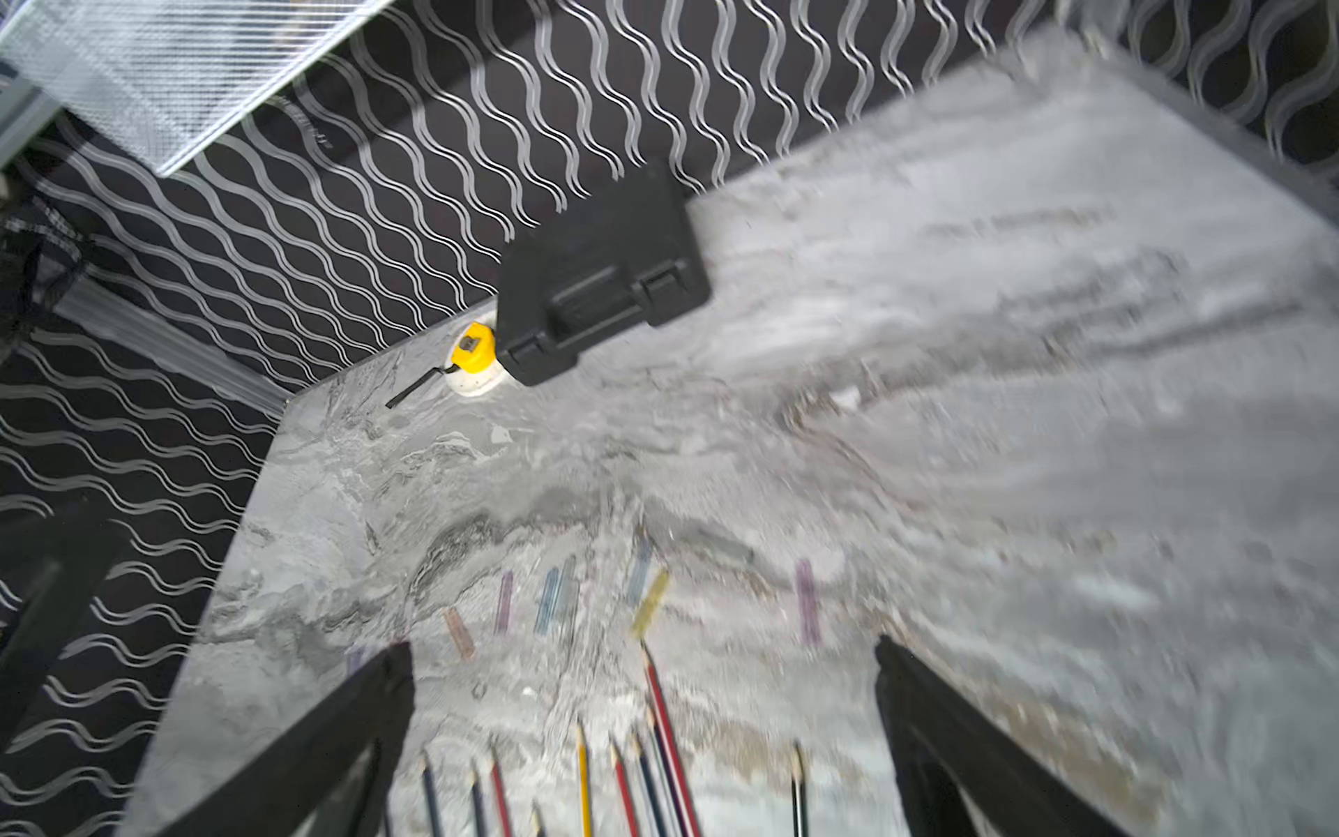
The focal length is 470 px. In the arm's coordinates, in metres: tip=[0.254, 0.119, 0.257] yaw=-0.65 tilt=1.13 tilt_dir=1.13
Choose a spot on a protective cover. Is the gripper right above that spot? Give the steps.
Protective cover: pixel (549, 601)
Going straight down, the gripper lands at: (820, 742)
Error right in the image ≈ -0.208 m
Error up in the image ≈ 0.097 m
Image right, in the arm's axes = (cos(yaw), sin(yaw)) = (cos(-0.65), sin(-0.65)) = (0.796, -0.605)
Image up, in the arm's axes = (-sin(yaw), cos(yaw)) = (0.605, 0.796)
Move = error right × image right + error up × image up = -0.208 × (0.796, -0.605) + 0.097 × (0.605, 0.796) = (-0.107, 0.203) m
Goal = tip + move = (0.254, 0.119) + (-0.107, 0.203) = (0.147, 0.322) m
Length of the move = √((-0.107)² + 0.203²) = 0.229 m
Lined up (within 0.02 m)? 0.229 ≥ 0.02, so no
